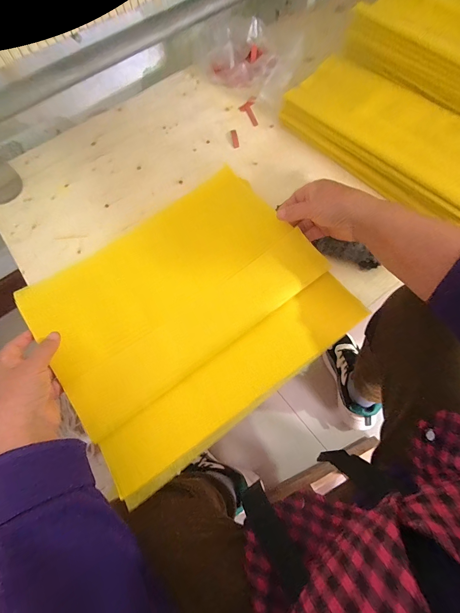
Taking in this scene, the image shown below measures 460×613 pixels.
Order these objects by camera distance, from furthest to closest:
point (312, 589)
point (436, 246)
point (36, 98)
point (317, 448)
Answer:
point (317, 448) → point (36, 98) → point (436, 246) → point (312, 589)

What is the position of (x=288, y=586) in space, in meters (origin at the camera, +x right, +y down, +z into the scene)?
(0.059, 0.286, 0.287)

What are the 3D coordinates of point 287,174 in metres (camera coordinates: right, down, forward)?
(0.101, -0.232, 0.496)

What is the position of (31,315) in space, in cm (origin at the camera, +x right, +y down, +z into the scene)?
(-25.4, 1.1, 36.0)

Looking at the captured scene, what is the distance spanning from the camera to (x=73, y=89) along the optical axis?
1.906ft

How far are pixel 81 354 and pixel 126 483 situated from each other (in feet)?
0.51

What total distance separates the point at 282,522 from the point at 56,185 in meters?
0.64

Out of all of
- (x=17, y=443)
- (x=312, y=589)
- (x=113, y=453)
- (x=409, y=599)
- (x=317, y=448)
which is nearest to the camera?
(x=409, y=599)

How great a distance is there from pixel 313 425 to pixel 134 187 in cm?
69.4

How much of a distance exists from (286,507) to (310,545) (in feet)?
0.13

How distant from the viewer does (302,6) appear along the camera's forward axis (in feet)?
2.61

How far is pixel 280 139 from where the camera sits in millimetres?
526

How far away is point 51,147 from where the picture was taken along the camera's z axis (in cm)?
56.5

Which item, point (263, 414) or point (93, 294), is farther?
point (263, 414)

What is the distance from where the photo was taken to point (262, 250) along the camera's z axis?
0.40 metres

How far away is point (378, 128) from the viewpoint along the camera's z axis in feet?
1.51

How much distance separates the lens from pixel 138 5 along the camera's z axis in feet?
1.63

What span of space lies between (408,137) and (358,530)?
522mm

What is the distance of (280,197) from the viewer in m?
0.49

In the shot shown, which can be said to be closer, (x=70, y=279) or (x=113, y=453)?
(x=113, y=453)

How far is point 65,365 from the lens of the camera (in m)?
0.34

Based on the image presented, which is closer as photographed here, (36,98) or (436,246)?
(436,246)

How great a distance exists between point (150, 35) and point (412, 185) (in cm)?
60.2
